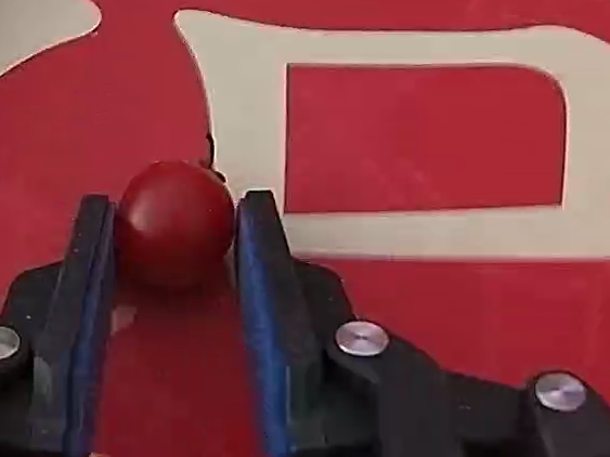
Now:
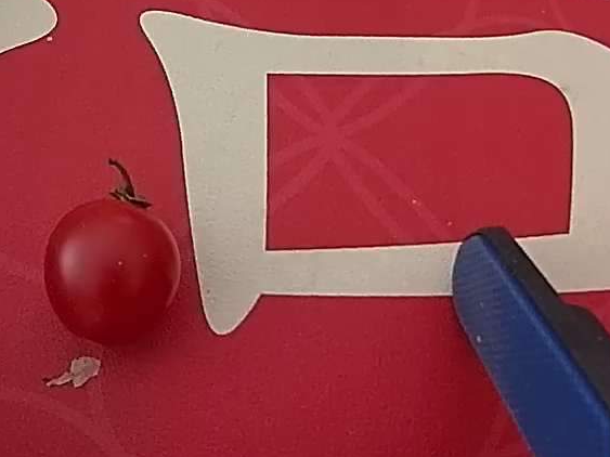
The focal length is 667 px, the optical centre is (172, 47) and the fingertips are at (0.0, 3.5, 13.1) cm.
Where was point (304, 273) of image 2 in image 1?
[318, 236]
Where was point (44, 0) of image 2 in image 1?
[90, 1]
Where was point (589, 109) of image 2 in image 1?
[583, 97]
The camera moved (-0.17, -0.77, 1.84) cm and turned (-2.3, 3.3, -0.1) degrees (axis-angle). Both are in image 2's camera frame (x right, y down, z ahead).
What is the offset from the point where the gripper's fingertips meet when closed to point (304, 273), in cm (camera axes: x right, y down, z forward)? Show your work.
Same point in image 1: (318, 236)
Lens distortion: significant, but it mostly cancels in the depth
With the camera's turn undone = (318, 236) rotated by (2.3, -3.3, 0.1) degrees = (277, 206)
Shift in y = 206 - 273 = -67 px
Pixels from centre = 206 - 47 = 159 px
Depth = (focal length * move down - pixels from centre * move ahead) / shift = (667 * (-0.77) - 159 * 1.84) / (-67) = (-513.59 - 292.56) / (-67) = -806.15 / (-67) = 12.0 cm
Right of the camera ~ 2.5 cm
Down from the camera ~ 4.3 cm
Offset = (right, down, depth) - fingertips = (2.5, 4.3, 12.0) - (0.0, 3.5, 13.1) = (2.5, 0.8, -1.1) cm
Is that point where the fingertips would close? maybe
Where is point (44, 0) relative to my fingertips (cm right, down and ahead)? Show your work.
Same point in image 1: (90, 1)
Lens distortion: small
With the camera's turn undone = (90, 1) rotated by (2.3, -3.3, 0.1) degrees = (50, -27)
Shift in y = -27 - 0 = -27 px
Pixels from centre = -27 - 47 = -74 px
Depth = (focal length * move down - pixels from centre * move ahead) / shift = (667 * (-0.77) - (-74) * 1.84) / (-27) = (-513.59 - (-136.16)) / (-27) = -377.43 / (-27) = 14.0 cm
Right of the camera = (x - centre x) * depth / focal length = (44 - 172) * 14.0 / 667 = -2.7 cm
Down from the camera = (y - centre y) * depth / focal length = (0 - 47) * 14.0 / 667 = -1.0 cm
Offset = (right, down, depth) - fingertips = (-2.7, -1.0, 14.0) - (0.0, 3.5, 13.1) = (-2.7, -4.5, 0.9) cm
Is that point where the fingertips would close? no
